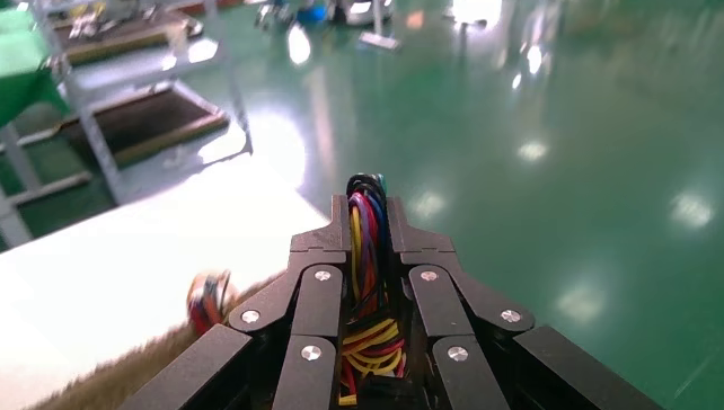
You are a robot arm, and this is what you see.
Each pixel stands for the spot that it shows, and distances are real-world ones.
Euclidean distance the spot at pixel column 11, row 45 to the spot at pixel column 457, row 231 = 1.55m
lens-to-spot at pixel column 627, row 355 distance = 1.34m
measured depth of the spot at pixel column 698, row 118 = 2.30m
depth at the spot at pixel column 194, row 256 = 0.81m
